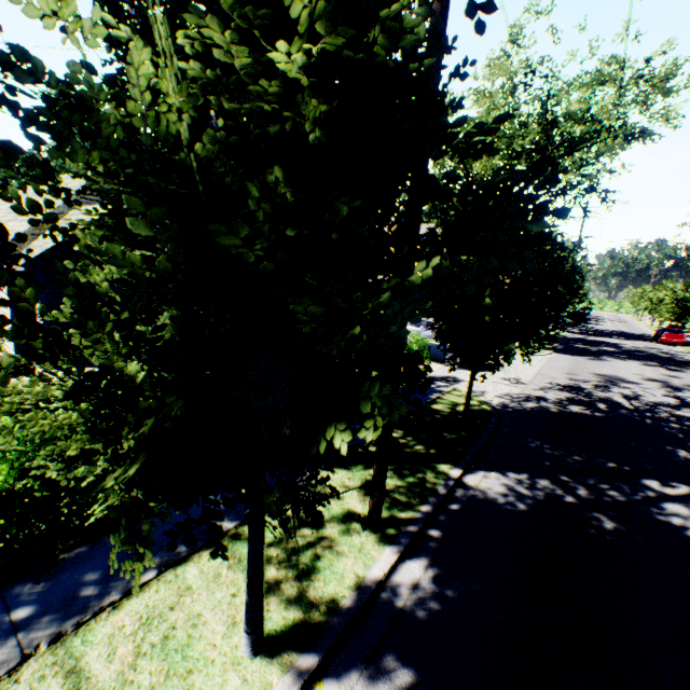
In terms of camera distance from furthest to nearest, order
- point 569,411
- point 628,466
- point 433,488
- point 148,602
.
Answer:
point 569,411, point 628,466, point 433,488, point 148,602

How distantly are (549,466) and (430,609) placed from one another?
5.28 m

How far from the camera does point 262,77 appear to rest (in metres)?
1.67

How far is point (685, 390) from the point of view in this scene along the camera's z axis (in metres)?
16.3

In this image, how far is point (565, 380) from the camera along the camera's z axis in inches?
631

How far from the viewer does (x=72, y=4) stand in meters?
1.09

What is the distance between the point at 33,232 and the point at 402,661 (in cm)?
1545

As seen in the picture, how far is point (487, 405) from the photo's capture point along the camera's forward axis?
1128cm

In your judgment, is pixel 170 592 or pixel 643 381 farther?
pixel 643 381

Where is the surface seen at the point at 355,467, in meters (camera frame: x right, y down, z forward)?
(0.21, 2.46, 6.95)

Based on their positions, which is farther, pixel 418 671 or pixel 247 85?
pixel 418 671

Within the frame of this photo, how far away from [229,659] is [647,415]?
1470 cm

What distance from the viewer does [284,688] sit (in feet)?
10.5

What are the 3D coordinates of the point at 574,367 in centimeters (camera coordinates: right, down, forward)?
(1267, 122, 1908)

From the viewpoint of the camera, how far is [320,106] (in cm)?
152

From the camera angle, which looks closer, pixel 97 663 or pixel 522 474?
pixel 97 663

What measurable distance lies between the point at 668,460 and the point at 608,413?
3.33m

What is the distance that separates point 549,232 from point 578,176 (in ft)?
69.0

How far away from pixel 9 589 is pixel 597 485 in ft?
32.1

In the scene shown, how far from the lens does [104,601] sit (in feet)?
12.6

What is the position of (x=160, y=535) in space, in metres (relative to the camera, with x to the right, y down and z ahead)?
(-2.58, 2.65, 4.80)

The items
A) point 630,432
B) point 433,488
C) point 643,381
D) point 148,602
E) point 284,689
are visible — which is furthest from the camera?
point 643,381

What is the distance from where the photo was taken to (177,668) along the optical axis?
128 inches
